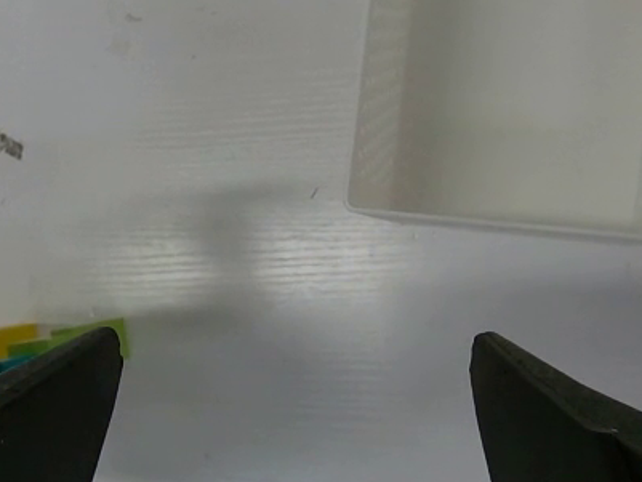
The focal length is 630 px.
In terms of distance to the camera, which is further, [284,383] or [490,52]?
[284,383]

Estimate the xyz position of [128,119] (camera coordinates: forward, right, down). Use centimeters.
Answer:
(37.0, -11.3, -7.1)

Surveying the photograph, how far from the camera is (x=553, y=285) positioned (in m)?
0.306

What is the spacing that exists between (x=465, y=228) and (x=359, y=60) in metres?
0.104

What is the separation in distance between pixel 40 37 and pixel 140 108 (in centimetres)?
8.4

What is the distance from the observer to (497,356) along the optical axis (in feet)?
0.419

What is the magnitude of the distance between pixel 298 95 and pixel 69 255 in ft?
0.557

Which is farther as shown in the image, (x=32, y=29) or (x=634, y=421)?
(x=32, y=29)

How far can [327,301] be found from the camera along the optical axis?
337mm

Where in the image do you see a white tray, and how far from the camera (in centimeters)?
(527, 220), 31.0 centimeters

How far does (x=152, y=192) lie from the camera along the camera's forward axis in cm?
36.5

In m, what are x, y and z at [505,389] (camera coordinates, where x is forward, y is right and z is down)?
(0.121, 0.036, 0.029)

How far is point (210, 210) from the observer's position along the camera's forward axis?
0.355 metres

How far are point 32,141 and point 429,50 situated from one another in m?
0.245

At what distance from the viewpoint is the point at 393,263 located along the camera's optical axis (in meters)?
0.328

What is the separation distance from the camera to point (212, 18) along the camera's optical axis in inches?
14.01

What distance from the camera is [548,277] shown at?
1.006 feet

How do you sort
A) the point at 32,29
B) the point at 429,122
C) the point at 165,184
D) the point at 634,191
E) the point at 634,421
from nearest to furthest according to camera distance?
the point at 634,421
the point at 634,191
the point at 429,122
the point at 165,184
the point at 32,29
